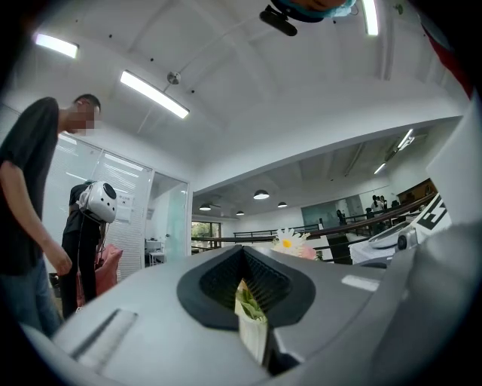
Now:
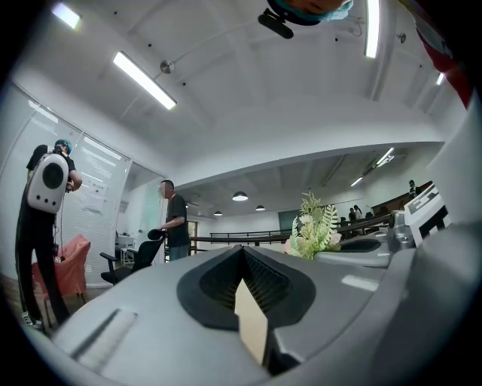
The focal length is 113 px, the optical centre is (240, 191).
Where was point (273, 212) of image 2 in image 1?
[296, 207]
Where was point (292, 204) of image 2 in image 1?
[315, 198]
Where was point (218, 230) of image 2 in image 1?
[242, 229]
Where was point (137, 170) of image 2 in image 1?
[159, 178]
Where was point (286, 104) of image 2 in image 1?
[297, 96]
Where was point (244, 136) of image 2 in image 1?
[259, 134]
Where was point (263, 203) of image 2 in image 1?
[285, 200]
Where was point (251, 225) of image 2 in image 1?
[274, 222]
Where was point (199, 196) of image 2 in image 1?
[221, 197]
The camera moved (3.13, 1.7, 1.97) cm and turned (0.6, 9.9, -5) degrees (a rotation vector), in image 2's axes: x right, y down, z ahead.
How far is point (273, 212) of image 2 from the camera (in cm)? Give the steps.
In image 1: (296, 207)
Lens distortion: small
Without the rotation = (296, 207) rotated by (-0.6, -9.9, 5) degrees = (272, 211)
Shift in x = 272 - 273 = -1 px, too small to triangulate
Depth: about 628.4 cm
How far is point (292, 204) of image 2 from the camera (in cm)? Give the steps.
In image 1: (315, 198)
Lens distortion: too large to triangulate
Depth: about 611.5 cm
